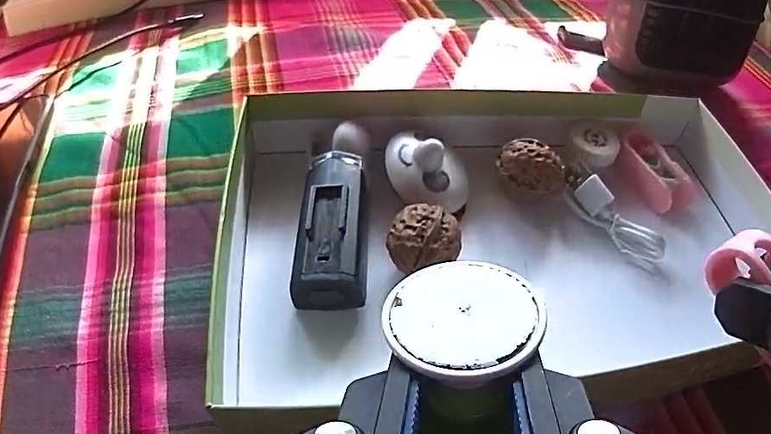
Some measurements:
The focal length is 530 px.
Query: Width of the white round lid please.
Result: 33 mm.
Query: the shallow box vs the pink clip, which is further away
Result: The shallow box.
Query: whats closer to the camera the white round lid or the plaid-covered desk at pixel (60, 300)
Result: The white round lid.
